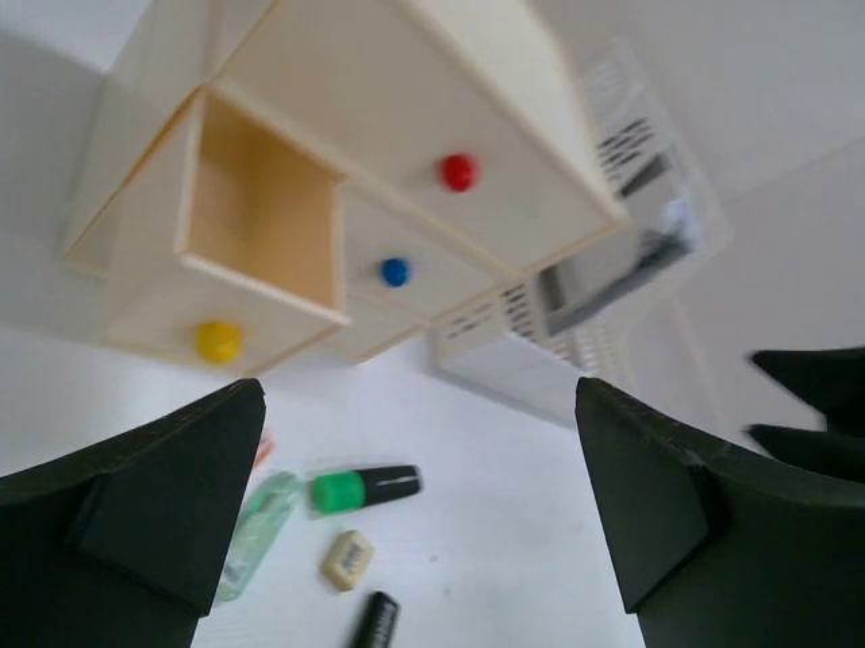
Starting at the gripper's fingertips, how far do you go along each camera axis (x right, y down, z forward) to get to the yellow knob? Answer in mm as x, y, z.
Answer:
(-82, -14, 64)
